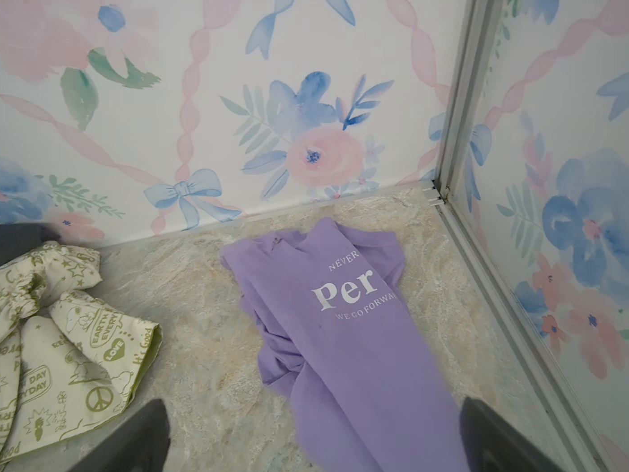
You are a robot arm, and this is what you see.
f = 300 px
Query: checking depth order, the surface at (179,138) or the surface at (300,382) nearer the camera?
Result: the surface at (300,382)
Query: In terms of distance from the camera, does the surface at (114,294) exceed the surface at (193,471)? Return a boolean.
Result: true
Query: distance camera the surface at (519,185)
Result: 42.3 cm
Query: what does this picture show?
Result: a purple piece of clothing and a cream patterned cloth lying on a mottled surface inside floral-patterned walls, seen from just above a gripper.
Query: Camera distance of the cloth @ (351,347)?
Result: 36.5 cm
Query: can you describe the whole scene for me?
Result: a crumpled purple garment with white lettering lies on a mottled beige and grey surface, with a cream cloth printed in green and a bit of dark fabric off to the left. behind and to the right are white panels with pink and blue flowers, ribbons and bows, meeting at a metal-looking corner strip. the dark tips of a gripper poke in at the bottom.
